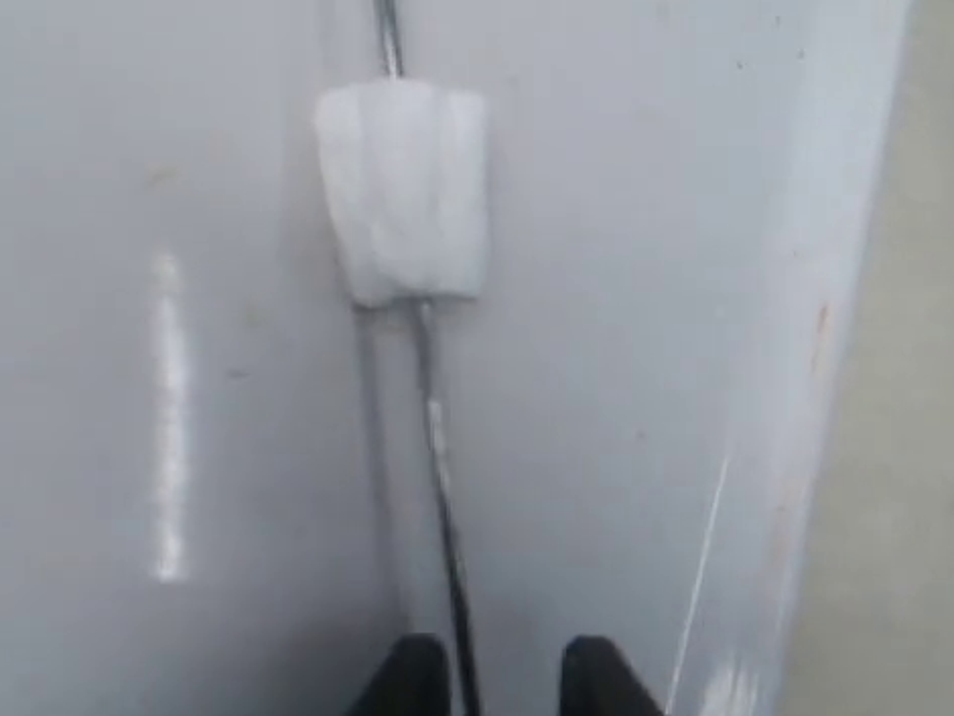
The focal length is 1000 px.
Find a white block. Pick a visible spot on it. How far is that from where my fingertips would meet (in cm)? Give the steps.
Where the fingertips would meet: at (512, 707), depth ~ 12.0 cm
White block: at (404, 142), depth ~ 12.9 cm
Ahead = object depth - fingertip depth = 12.9 - 12.0 = 0.9 cm
Right of the fingertips ~ -1.4 cm
Down from the fingertips ~ -7.1 cm
Distance = sqrt(ahead**2 + right**2 + down**2) = sqrt(0.9**2 + (-1.4)**2 + (-7.1)**2) = 7.3 cm
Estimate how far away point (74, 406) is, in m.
0.108
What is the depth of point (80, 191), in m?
0.108
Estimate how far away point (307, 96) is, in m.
0.126
